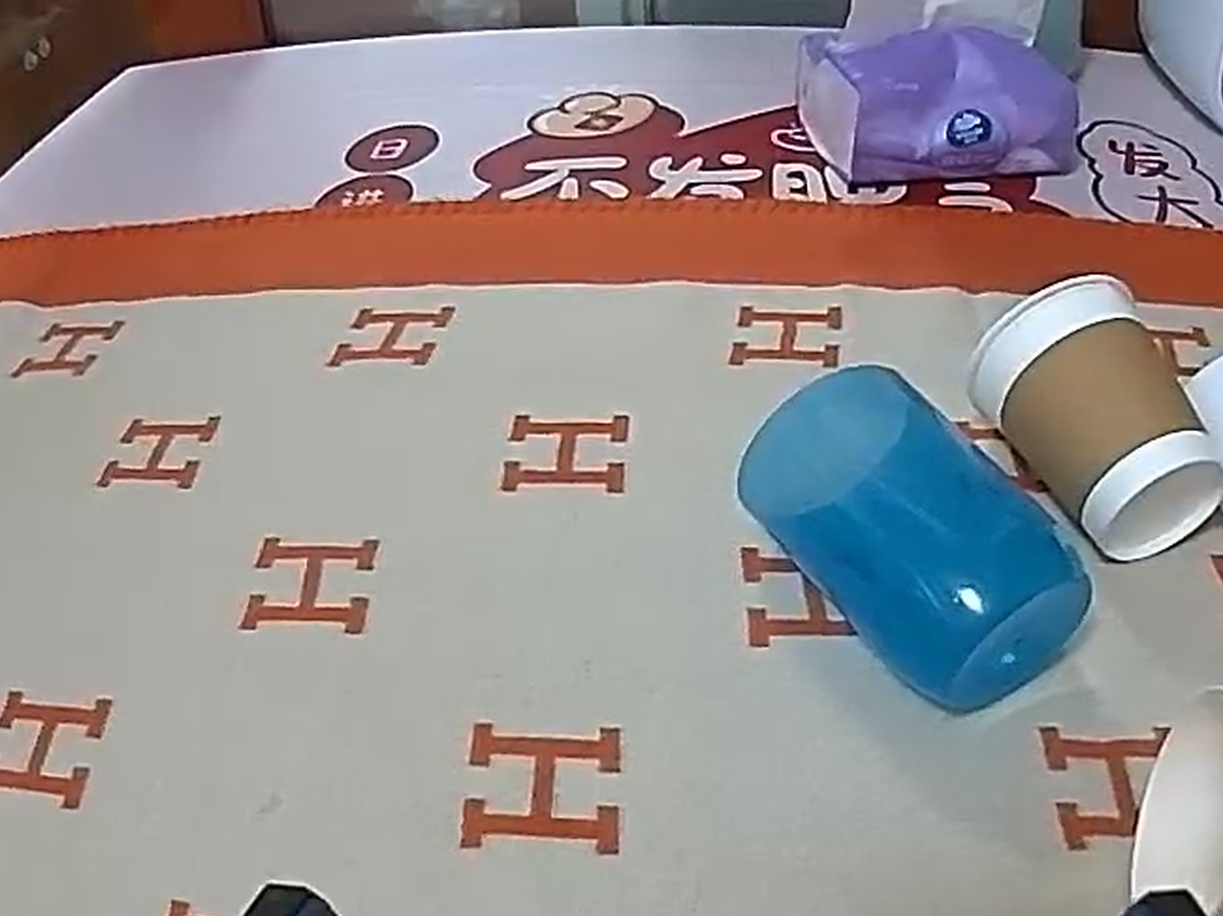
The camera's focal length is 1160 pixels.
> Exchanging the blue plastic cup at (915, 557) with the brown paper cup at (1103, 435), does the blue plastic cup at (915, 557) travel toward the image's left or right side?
right
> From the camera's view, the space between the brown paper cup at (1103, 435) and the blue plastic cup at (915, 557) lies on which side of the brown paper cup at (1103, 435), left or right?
left
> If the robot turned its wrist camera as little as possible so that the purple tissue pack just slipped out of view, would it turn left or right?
left
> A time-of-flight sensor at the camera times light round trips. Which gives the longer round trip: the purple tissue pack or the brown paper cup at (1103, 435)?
the purple tissue pack
